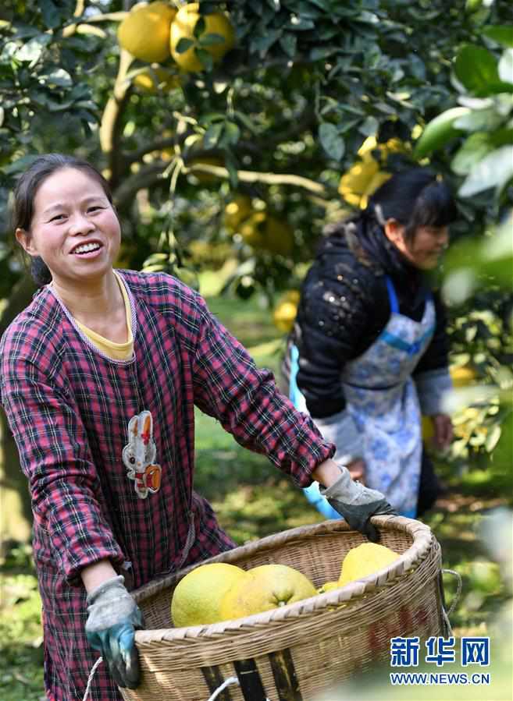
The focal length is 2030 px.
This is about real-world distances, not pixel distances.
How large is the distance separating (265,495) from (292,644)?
22.1ft

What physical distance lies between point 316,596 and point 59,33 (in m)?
2.90

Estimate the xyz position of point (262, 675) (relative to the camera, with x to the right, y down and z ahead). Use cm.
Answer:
(1, 45, 283)

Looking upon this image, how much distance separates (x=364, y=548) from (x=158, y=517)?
1.82 ft

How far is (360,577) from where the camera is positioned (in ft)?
10.4

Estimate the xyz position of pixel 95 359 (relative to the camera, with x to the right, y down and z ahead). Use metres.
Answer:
(-0.28, 0.02, 3.53)

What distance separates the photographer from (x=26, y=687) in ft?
19.5

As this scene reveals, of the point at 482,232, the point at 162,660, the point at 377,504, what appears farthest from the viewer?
the point at 482,232

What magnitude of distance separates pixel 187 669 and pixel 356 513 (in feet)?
2.72

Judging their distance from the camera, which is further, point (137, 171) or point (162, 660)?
point (137, 171)

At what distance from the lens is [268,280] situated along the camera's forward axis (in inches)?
350

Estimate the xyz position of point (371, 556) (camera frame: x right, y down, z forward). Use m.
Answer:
(0.18, 0.33, 3.25)

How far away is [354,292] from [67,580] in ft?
7.95

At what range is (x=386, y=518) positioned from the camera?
3.60 metres

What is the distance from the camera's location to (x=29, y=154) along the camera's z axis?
530cm

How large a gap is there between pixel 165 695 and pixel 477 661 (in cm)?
151

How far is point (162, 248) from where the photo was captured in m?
6.49

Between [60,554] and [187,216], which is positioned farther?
[187,216]

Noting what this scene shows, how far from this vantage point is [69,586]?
11.7 ft

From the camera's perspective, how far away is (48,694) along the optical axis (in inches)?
155

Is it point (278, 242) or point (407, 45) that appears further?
point (278, 242)

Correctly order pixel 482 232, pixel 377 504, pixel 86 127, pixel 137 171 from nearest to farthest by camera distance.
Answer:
1. pixel 377 504
2. pixel 86 127
3. pixel 482 232
4. pixel 137 171

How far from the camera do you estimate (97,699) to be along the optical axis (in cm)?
355
